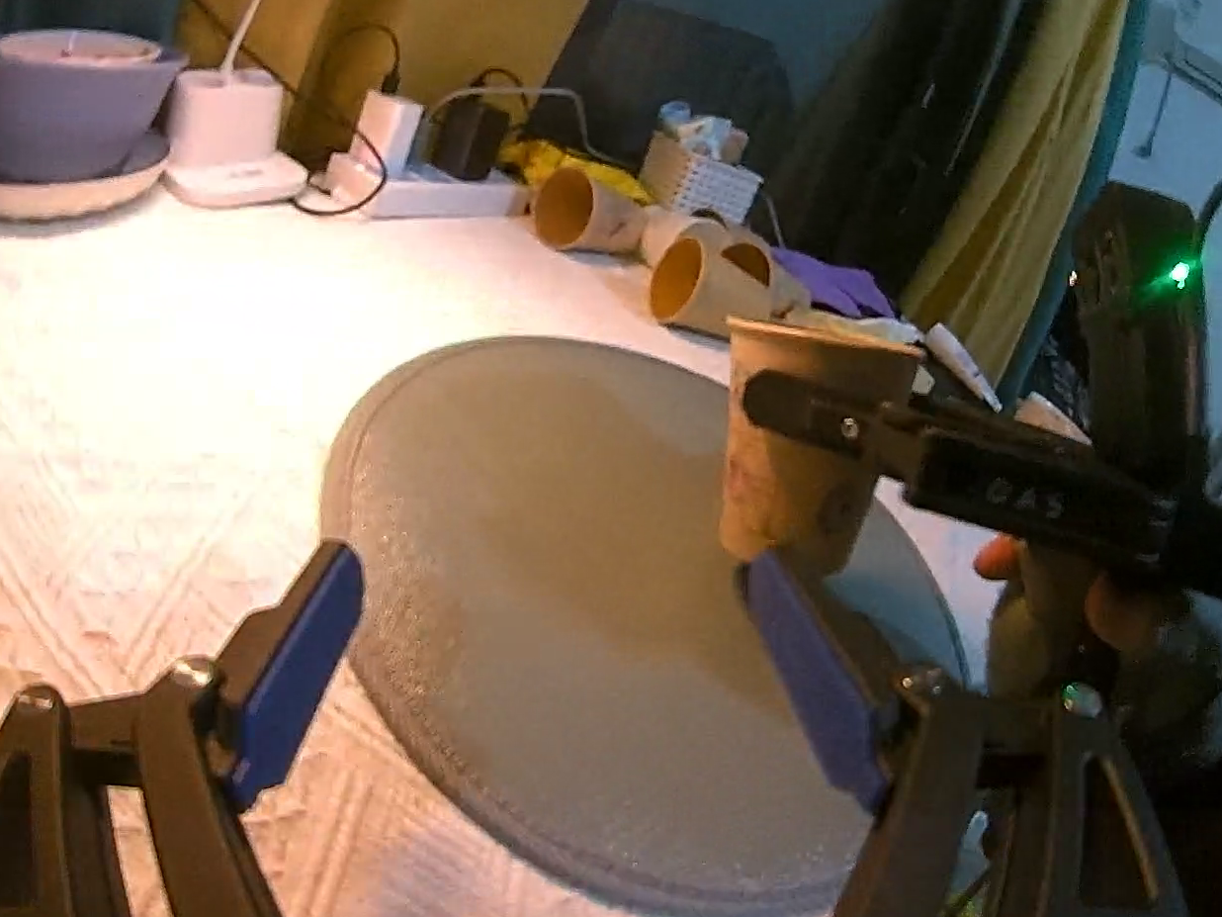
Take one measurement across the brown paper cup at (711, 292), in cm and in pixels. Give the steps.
Real size: about 6.0 cm
Edge pixels: (684, 328), (732, 265)
Size in pixels = sqrt((732 - 684)^2 + (328 - 265)^2) = 79 px
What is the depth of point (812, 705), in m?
0.083
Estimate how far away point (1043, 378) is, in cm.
127.2
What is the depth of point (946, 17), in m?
0.854
